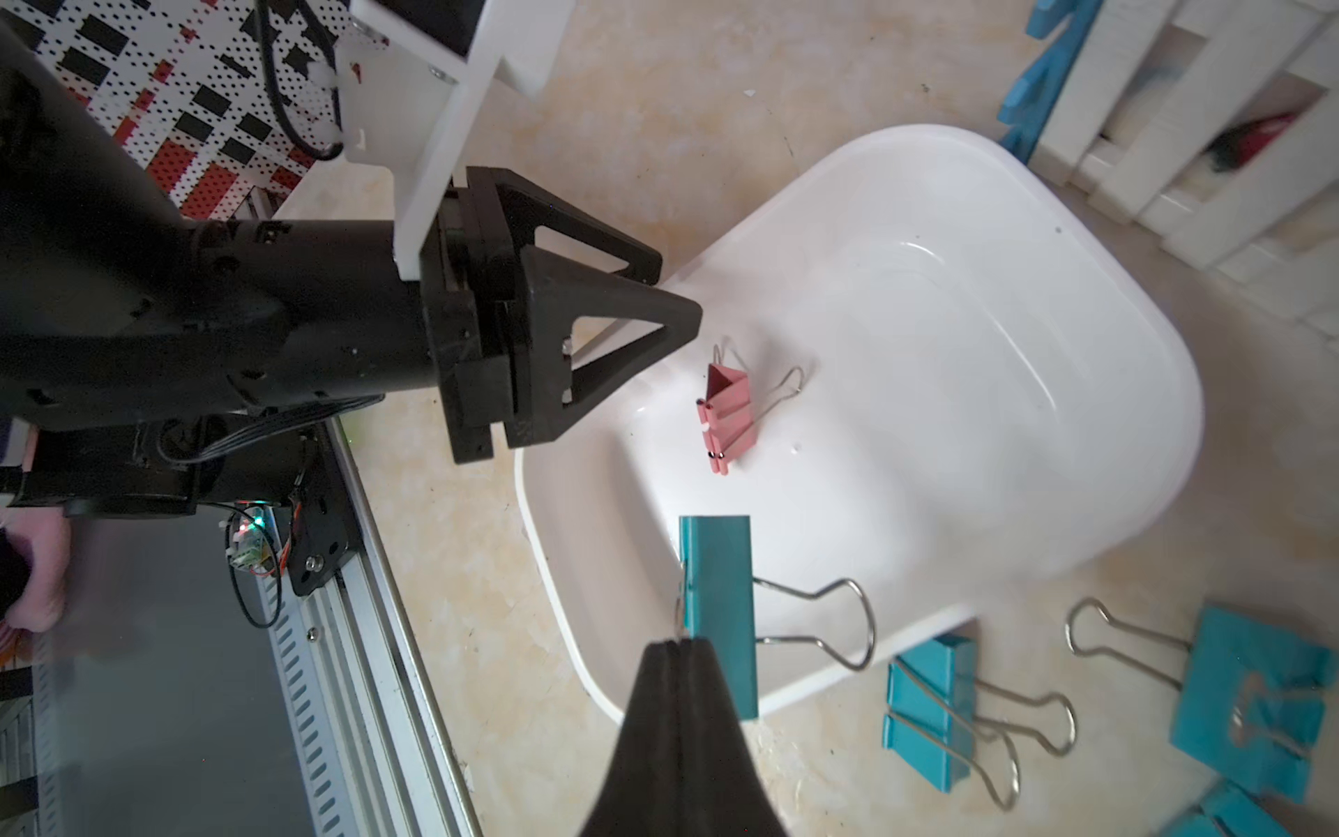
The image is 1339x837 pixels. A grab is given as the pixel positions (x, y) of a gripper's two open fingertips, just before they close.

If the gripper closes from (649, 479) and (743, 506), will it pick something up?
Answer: No

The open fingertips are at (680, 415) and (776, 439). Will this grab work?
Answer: Yes

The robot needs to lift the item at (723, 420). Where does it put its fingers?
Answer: [[690, 418], [766, 433]]

